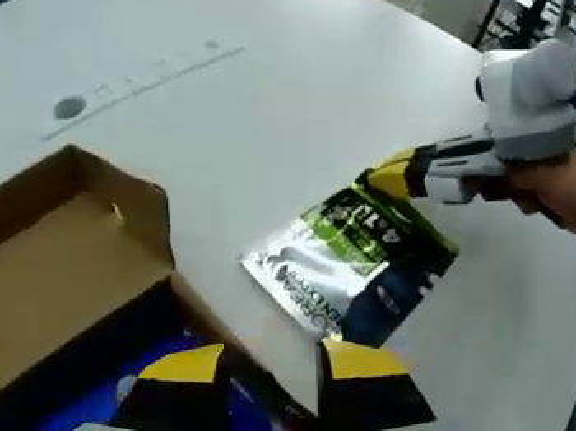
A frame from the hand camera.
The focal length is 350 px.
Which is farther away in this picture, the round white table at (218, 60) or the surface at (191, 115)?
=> The round white table at (218, 60).
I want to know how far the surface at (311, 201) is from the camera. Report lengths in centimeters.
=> Approximately 30.1 centimeters.
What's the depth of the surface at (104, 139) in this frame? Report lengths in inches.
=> Approximately 12.0 inches.
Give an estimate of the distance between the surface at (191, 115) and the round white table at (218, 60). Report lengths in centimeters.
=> Approximately 11.9 centimeters.
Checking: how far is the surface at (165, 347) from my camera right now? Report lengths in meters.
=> Approximately 0.164 meters.
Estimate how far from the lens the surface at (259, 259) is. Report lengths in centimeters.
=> Approximately 26.0 centimeters.
